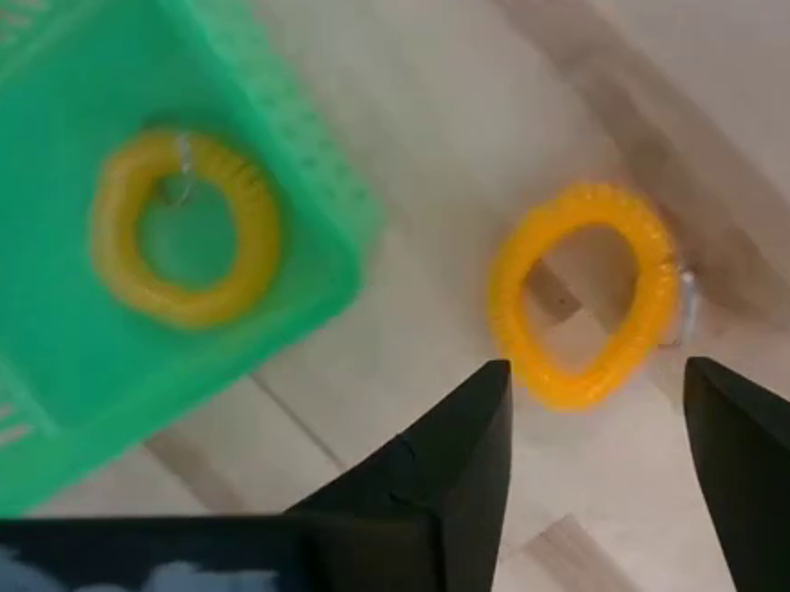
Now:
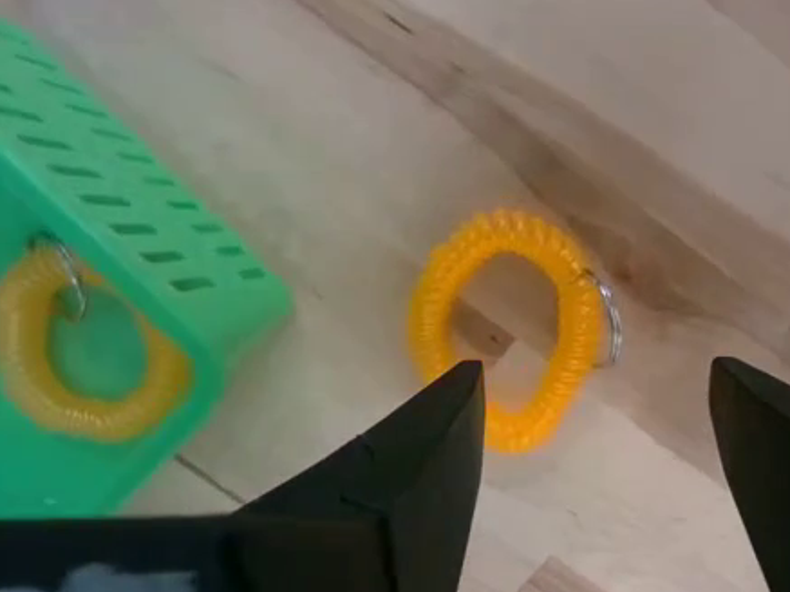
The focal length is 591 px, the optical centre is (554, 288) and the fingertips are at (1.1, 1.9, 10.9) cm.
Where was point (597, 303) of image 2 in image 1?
[674, 288]
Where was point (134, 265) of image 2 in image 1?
[295, 163]
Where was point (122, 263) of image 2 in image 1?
[290, 159]
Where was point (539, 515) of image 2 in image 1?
[570, 473]
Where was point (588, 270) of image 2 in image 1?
[672, 257]
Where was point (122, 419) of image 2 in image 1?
[197, 309]
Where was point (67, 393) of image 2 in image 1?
[148, 273]
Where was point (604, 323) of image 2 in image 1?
[676, 307]
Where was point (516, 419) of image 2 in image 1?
[573, 380]
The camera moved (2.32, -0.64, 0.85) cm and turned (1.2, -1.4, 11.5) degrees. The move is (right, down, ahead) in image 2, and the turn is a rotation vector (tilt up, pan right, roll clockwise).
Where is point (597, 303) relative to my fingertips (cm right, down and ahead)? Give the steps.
Match in image 1: (674, 288)
Lens distortion: small
Corrected for the turn = (674, 288) rotated by (-1.2, 1.4, -11.5) degrees = (688, 275)
Shift in x = 688 - 597 = 91 px
Pixels from centre = 688 - 554 = 134 px
Depth = (focal length * move right - pixels from centre * move ahead) / shift = (591 * 2.32 - 134 * 0.85) / 91 = (1371.12 - 113.9) / 91 = 1257.22 / 91 = 13.8 cm
Right of the camera = (x - centre x) * depth / focal length = (597 - 554) * 13.8 / 591 = 1.0 cm
Down from the camera = (y - centre y) * depth / focal length = (303 - 288) * 13.8 / 591 = 0.4 cm
Offset = (right, down, depth) - fingertips = (1.0, 0.4, 13.8) - (1.1, 1.9, 10.9) = (-0.1, -1.5, 2.9) cm
Between the fingers? no
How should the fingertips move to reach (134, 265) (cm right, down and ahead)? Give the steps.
Match in image 1: (295, 163)
Lens distortion: small
Corrected for the turn = (295, 163) rotated by (-1.2, 1.4, -11.5) degrees = (295, 229)
Shift in x = 295 - 134 = 161 px
Pixels from centre = 295 - 554 = -259 px
Depth = (focal length * move right - pixels from centre * move ahead) / shift = (591 * 2.32 - (-259) * 0.85) / 161 = (1371.12 - (-220.15)) / 161 = 1591.27 / 161 = 9.9 cm
Right of the camera = (x - centre x) * depth / focal length = (134 - 554) * 9.9 / 591 = -7.0 cm
Down from the camera = (y - centre y) * depth / focal length = (265 - 288) * 9.9 / 591 = -0.4 cm
Offset = (right, down, depth) - fingertips = (-7.0, -0.4, 9.9) - (1.1, 1.9, 10.9) = (-8.1, -2.3, -1.0) cm
Between the fingers? no
